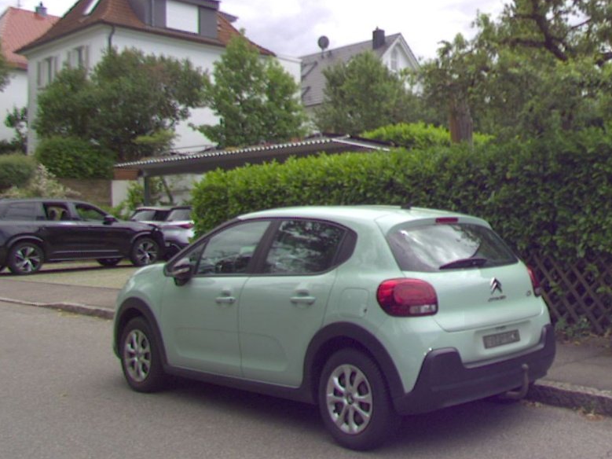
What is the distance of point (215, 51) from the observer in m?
40.6

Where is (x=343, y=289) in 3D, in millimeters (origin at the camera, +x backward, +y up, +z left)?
(-4870, -359, -247)

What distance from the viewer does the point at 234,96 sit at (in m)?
30.6

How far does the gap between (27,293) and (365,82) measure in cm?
2950

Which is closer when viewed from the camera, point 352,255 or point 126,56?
point 352,255

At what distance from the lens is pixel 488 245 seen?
18.3ft

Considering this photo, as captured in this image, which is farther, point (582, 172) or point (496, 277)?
point (582, 172)

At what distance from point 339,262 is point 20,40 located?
164ft

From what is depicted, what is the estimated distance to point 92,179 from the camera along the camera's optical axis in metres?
31.5

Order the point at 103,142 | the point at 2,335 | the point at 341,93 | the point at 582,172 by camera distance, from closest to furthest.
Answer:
the point at 582,172
the point at 2,335
the point at 103,142
the point at 341,93

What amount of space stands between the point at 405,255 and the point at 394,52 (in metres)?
53.5

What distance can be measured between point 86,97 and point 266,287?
27093mm

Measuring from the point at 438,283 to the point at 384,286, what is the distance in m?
0.32

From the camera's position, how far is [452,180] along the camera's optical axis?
8628 millimetres

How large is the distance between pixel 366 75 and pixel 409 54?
66.3 ft

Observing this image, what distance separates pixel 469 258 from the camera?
5625mm

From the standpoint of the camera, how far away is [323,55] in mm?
61853

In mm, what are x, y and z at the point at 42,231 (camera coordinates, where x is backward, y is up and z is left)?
(-19822, -10, 5929)

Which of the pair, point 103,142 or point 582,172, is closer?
point 582,172

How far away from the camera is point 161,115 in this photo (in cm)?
3522

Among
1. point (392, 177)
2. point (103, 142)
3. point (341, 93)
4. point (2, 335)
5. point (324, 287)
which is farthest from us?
point (341, 93)

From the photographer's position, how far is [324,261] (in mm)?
5641

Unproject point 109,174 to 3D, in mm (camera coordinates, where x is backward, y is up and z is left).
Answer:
(-31559, 2071, 7133)
